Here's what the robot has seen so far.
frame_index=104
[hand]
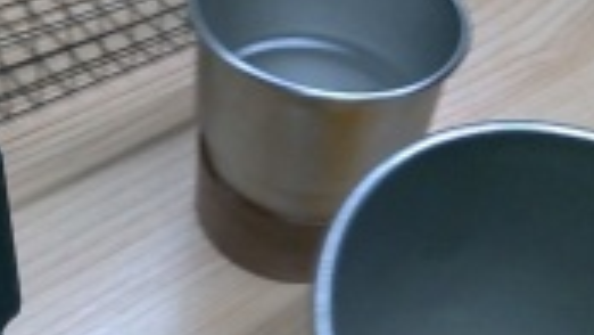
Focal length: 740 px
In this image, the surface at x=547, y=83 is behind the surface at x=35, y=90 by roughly 5 centimetres.
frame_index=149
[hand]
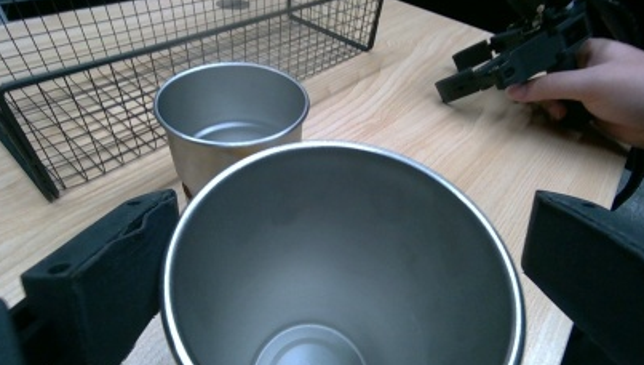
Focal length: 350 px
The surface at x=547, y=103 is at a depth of 35 centimetres.
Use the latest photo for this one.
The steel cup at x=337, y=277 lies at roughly 15 centimetres from the camera.
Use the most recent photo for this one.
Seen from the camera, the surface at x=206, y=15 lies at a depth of 47 centimetres.
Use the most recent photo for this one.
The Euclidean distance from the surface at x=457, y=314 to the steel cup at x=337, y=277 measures 6 centimetres.
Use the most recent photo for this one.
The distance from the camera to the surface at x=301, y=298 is 16 centimetres.
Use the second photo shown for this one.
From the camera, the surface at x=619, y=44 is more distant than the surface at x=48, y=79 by 12 centimetres.
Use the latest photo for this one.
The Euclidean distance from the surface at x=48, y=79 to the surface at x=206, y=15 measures 34 centimetres.
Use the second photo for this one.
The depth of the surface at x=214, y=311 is 12 centimetres.
